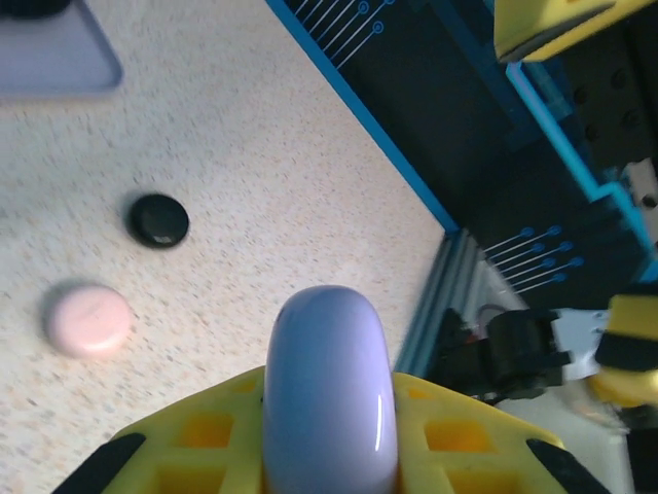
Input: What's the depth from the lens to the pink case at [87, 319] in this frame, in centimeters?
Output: Approx. 25.6 centimeters.
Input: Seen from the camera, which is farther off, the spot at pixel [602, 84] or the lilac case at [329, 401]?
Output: The spot at pixel [602, 84].
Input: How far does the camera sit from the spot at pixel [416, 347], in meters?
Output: Approx. 0.513 meters.
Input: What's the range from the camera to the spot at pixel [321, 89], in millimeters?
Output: Approx. 607 millimeters.
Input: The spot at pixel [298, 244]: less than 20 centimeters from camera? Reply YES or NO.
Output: NO.
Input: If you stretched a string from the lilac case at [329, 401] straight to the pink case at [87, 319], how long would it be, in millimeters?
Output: Approx. 256 millimeters.
